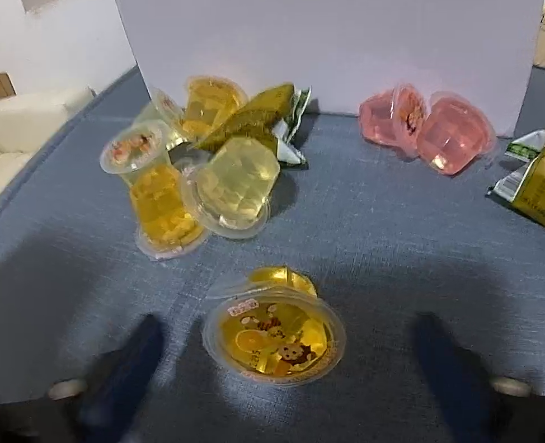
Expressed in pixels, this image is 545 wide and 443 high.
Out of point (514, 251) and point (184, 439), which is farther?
point (514, 251)

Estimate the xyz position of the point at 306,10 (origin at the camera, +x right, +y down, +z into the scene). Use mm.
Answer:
(18, -120, 170)

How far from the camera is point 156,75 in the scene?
0.242 metres

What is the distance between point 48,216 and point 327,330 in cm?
20.5

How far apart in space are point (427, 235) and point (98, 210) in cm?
19.0

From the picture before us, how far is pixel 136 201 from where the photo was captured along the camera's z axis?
164 mm

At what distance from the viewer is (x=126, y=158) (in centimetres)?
18.1

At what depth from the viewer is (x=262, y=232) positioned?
0.167 m

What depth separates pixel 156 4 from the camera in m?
0.191

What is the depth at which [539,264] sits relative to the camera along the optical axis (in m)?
0.128

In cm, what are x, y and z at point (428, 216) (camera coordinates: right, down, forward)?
(7.7, -0.2, 15.8)

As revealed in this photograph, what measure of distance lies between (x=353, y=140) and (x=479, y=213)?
8.8 centimetres

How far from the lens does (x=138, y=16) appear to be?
20.1 centimetres

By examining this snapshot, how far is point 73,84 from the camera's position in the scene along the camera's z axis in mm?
716

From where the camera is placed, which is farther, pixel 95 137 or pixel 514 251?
pixel 95 137

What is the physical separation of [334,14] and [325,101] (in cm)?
6.2

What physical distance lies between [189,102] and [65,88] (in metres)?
0.741

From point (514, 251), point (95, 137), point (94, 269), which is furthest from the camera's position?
point (95, 137)

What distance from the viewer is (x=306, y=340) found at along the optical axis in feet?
0.342

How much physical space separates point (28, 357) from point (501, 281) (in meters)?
0.235

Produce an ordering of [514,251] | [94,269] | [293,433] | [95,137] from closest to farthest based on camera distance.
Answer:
[293,433]
[514,251]
[94,269]
[95,137]

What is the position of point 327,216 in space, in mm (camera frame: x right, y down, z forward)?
(27, -3, 168)

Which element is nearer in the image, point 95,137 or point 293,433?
point 293,433
